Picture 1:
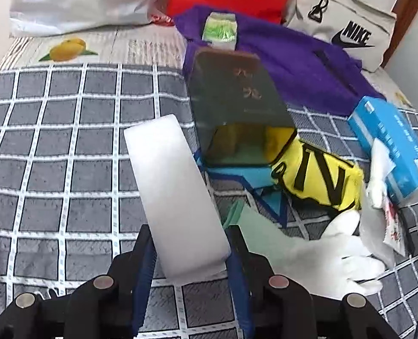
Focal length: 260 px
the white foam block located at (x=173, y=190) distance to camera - 11.1 cm
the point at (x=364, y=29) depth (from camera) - 46.2 cm
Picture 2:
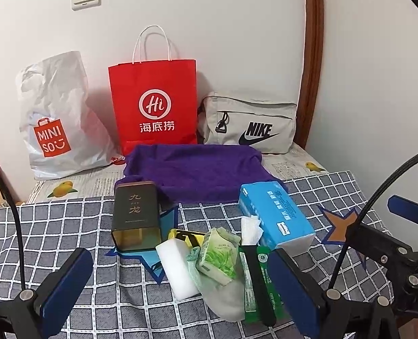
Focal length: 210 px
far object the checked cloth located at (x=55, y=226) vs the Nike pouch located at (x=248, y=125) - the Nike pouch
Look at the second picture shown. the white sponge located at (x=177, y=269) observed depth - 23.4 cm
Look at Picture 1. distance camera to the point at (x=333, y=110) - 35.8 cm
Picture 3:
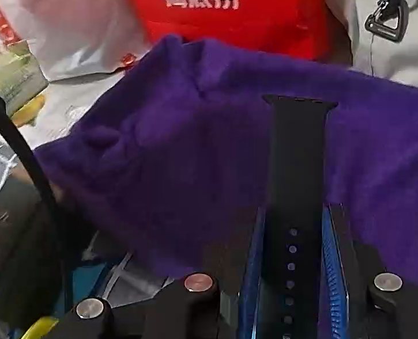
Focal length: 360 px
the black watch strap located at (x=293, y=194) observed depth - 11.9 cm
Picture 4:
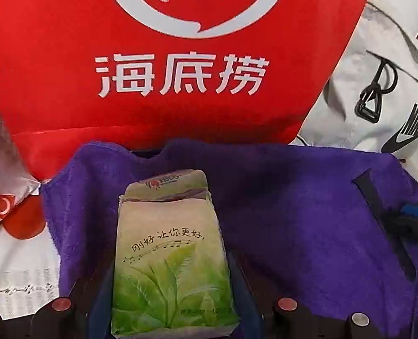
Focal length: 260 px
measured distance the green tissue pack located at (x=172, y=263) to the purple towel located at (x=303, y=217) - 13.8 cm
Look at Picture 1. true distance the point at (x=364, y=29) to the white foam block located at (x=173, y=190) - 61.1 cm
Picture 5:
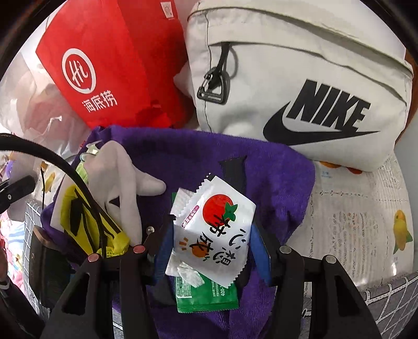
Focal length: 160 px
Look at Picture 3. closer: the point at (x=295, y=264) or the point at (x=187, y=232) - the point at (x=295, y=264)
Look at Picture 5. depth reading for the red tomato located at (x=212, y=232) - 9.9 cm
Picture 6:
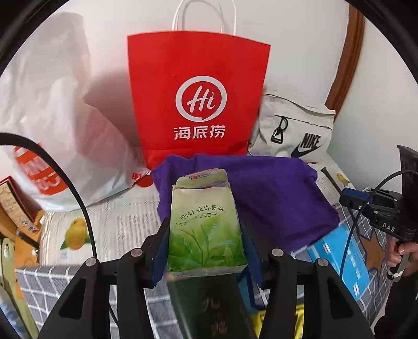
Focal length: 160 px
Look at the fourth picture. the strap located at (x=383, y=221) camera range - 22.7 cm
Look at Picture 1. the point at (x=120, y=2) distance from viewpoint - 32.1 cm
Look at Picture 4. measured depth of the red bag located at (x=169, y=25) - 10.6 cm
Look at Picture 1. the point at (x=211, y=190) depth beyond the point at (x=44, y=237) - 6.0 cm
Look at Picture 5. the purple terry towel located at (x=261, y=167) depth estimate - 15.7 cm
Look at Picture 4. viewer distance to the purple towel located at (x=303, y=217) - 20.0 cm
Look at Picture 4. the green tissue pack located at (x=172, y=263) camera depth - 9.8 cm
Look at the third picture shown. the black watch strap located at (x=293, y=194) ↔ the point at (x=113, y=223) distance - 17.2 cm
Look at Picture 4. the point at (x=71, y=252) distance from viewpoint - 11.5 cm
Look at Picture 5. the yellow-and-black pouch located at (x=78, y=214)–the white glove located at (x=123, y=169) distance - 7.4 cm
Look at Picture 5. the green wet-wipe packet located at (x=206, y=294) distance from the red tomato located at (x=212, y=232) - 6.7 cm
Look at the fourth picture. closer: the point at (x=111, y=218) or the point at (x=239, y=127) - the point at (x=111, y=218)
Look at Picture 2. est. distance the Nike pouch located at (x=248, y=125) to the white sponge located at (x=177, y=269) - 48.0 cm
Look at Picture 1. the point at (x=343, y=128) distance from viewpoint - 35.1 cm
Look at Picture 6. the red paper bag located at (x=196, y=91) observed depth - 22.5 cm
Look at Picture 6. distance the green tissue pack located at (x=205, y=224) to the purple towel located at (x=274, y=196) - 25.4 cm
